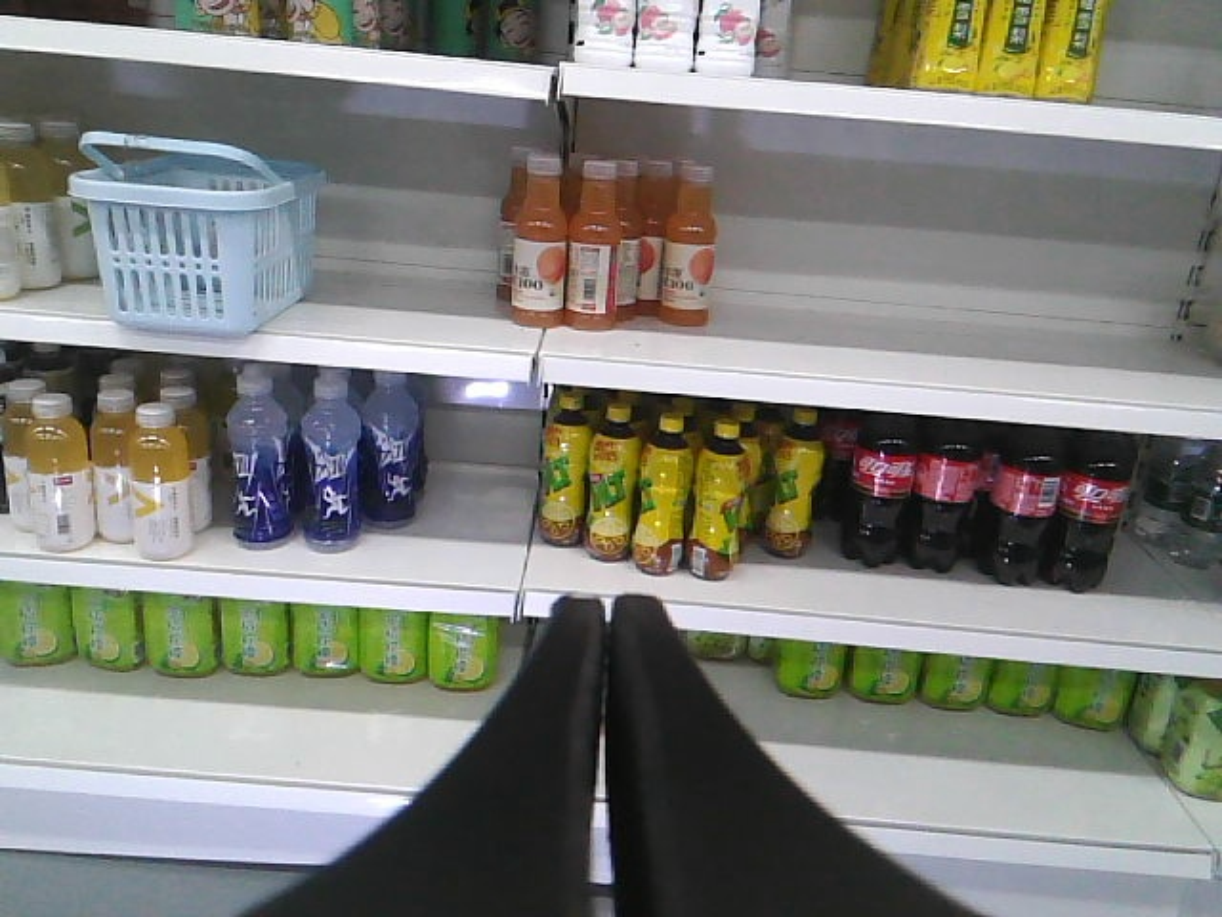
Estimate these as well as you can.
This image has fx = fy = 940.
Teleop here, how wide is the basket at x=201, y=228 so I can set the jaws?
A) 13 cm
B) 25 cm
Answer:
B
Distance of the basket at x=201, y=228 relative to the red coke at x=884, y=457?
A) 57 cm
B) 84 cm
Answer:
B
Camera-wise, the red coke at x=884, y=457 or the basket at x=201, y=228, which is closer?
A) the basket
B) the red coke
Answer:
A
